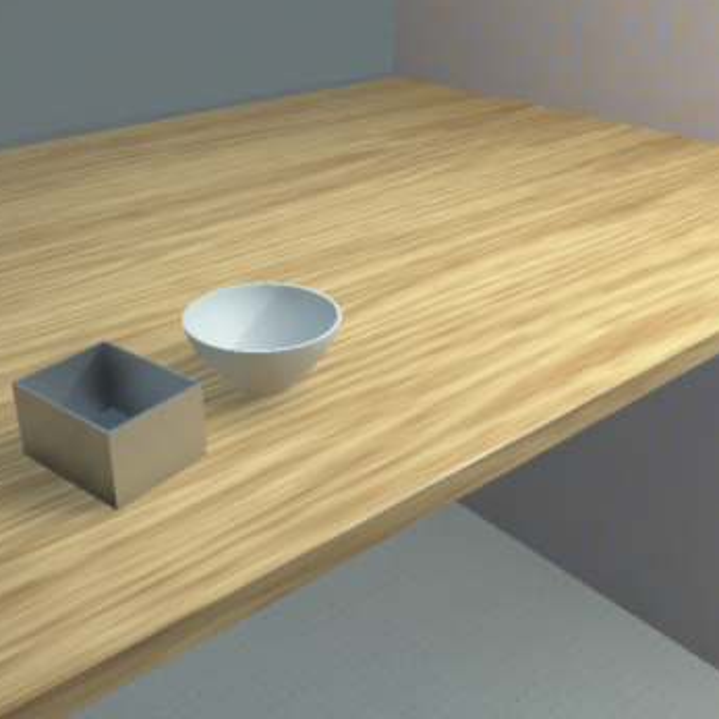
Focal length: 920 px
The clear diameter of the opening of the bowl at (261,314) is 12.3 cm.
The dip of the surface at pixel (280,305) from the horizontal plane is 64°.
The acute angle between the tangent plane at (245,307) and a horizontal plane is 64°.
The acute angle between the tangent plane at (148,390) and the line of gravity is 0°.
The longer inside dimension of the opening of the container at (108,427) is 10.2 cm.
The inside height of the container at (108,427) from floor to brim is 5.9 cm.
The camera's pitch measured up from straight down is 62°.
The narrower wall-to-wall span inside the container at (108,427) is 7.9 cm.
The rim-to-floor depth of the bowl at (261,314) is 6.1 cm.
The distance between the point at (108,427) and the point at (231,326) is 14.5 cm.
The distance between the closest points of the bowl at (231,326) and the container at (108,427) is 4.2 cm.
